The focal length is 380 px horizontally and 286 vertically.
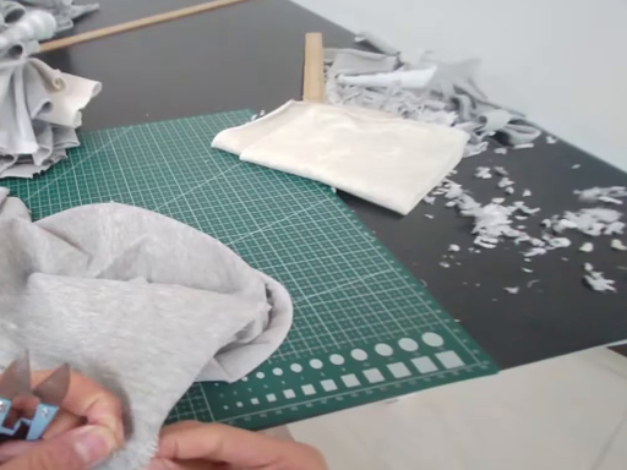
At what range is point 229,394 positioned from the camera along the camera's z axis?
227mm

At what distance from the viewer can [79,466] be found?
0.334 feet

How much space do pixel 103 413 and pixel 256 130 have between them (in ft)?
1.364

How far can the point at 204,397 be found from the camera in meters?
0.221

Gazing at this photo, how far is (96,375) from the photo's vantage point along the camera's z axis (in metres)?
0.148

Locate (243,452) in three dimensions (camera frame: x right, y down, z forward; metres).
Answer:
(-0.026, 0.120, 0.146)

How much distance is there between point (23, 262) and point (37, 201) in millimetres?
118

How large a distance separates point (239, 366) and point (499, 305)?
0.688 ft

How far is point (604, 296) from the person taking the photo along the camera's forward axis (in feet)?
1.232

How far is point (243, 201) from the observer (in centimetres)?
37.5

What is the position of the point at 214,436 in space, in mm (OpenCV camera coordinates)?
(-38, 111, 143)

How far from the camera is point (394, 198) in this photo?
16.05 inches

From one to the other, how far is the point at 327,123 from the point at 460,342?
0.320 m

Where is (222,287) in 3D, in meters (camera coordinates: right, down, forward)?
(-0.066, 0.052, 0.280)

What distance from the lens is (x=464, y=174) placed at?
474mm

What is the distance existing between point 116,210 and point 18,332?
0.148 m

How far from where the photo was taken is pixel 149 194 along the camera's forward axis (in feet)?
1.171

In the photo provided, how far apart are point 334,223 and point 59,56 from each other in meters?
0.783
